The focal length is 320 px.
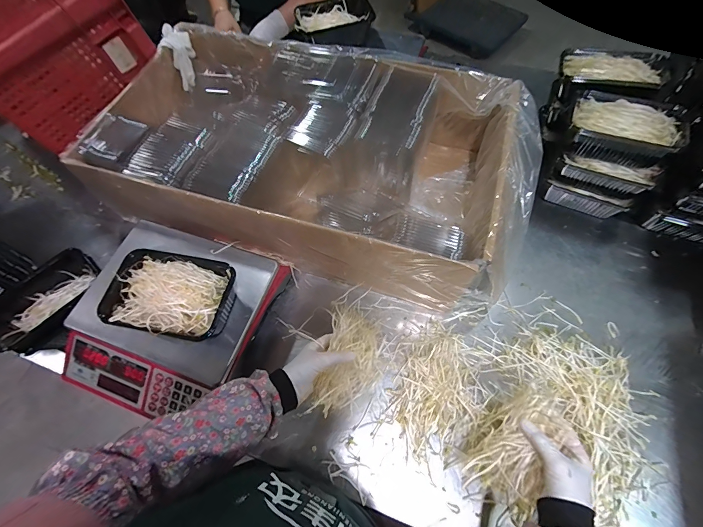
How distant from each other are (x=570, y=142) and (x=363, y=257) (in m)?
0.461

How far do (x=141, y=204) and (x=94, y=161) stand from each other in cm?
9.4

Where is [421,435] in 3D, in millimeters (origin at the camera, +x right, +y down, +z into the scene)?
(111, 276, 517)

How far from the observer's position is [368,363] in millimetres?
495

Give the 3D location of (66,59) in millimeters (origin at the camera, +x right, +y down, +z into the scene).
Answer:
(-557, -400, 632)

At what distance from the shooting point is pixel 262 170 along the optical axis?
58.1 cm

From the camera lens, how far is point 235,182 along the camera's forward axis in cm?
54.0

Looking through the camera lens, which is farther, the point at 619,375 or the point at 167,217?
the point at 167,217

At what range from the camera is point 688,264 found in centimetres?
63.9

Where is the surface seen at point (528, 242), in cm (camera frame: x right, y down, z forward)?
(36.5, -4.2, 66.6)

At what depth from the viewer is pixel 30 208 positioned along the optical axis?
793 mm

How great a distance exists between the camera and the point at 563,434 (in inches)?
17.13

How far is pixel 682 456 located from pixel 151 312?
0.846 meters

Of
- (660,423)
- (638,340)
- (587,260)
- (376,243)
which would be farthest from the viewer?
(587,260)

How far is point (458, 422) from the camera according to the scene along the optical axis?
20.86 inches

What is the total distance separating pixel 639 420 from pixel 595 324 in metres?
0.160

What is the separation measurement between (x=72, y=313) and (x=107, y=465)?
34.4cm

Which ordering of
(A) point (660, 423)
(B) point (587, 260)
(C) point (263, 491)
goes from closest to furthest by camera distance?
1. (C) point (263, 491)
2. (A) point (660, 423)
3. (B) point (587, 260)

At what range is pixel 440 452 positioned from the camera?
51.8 cm

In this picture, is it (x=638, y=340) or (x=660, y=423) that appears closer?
(x=660, y=423)

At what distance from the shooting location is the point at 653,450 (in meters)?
0.503

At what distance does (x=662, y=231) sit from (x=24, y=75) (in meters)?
1.267

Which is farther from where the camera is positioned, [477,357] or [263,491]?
[477,357]
